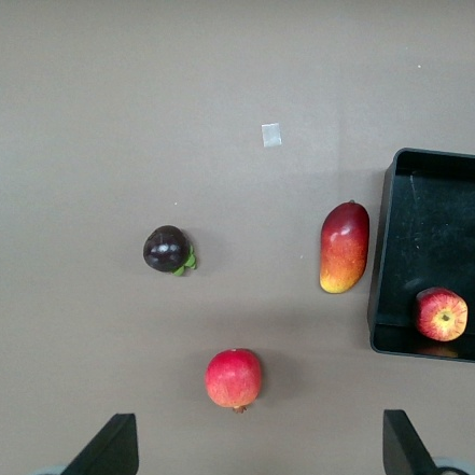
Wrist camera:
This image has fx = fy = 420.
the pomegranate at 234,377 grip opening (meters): 0.078
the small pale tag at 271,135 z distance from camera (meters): 0.567
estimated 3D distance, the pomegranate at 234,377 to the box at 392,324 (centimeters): 23.3
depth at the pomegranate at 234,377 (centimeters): 55.0
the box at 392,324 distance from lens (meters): 0.596
